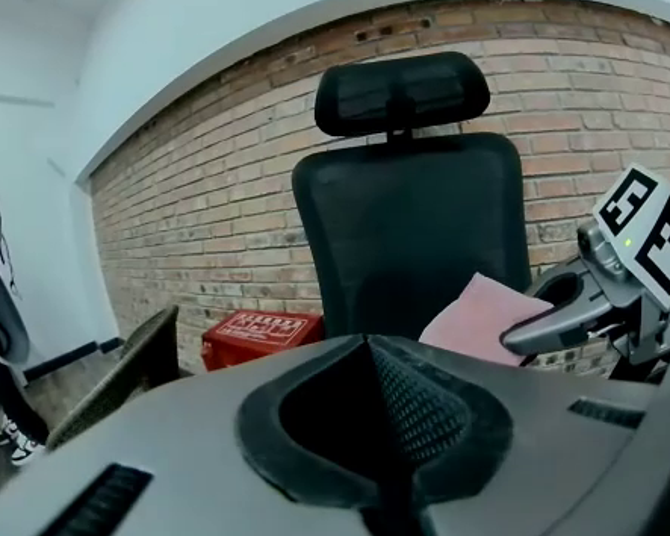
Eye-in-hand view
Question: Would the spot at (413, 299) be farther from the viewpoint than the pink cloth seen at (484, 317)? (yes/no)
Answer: yes

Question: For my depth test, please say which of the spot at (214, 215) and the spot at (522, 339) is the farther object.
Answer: the spot at (214, 215)

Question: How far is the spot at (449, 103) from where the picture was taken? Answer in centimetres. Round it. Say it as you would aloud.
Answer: thirty-six centimetres

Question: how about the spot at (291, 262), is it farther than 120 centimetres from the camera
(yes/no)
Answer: no

